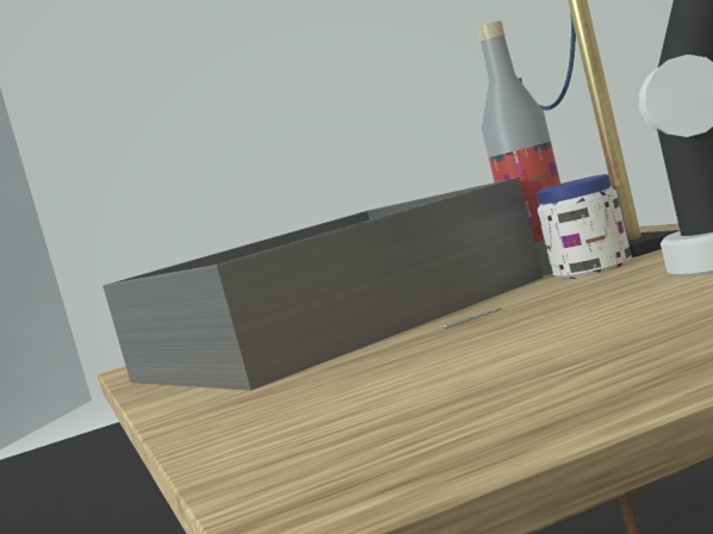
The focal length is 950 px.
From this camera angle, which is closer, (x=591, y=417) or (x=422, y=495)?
(x=422, y=495)

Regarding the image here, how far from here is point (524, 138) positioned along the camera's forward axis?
1.10 m

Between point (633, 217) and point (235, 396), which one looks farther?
point (633, 217)

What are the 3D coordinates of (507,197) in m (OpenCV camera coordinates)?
(0.171, -0.079, 1.073)

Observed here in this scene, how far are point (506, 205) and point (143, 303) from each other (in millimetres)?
417

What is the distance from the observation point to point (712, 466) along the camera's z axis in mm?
2567

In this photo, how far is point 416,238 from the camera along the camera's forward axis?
3.260ft

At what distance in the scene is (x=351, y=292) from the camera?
3.088 feet

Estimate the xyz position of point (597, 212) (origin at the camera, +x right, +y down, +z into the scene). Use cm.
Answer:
(25.7, -5.8, 100.8)

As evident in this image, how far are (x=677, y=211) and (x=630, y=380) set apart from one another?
0.35 metres

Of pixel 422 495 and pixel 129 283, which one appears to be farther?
pixel 129 283

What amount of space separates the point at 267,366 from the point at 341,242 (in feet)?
0.48

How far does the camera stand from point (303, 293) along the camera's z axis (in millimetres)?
909

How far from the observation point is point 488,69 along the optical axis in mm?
1123

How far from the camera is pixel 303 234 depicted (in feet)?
4.14

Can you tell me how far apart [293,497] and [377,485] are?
5.0 centimetres

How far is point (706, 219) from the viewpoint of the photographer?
0.86 meters

